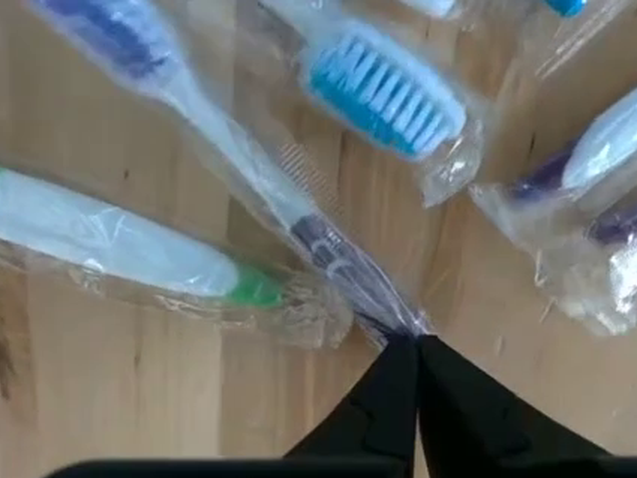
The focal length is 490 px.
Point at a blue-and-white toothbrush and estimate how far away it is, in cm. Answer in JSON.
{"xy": [376, 87], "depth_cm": 8.2}
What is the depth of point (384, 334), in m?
0.107
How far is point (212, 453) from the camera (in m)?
0.120
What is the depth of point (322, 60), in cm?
8.3
